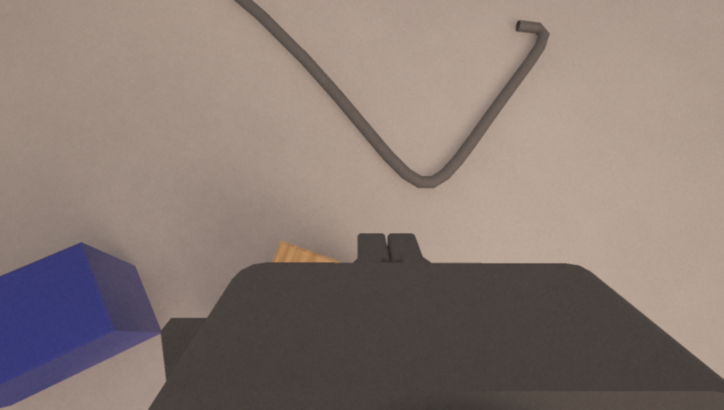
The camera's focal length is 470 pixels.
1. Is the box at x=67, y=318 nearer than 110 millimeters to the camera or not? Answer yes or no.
No.
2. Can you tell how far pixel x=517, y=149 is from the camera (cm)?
25.4 centimeters.
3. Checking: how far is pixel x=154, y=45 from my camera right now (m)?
0.244 meters.
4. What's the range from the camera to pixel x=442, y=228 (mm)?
236 millimeters.
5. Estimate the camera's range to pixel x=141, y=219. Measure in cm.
21.8 centimeters.
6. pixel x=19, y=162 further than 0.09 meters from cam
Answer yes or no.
Yes.
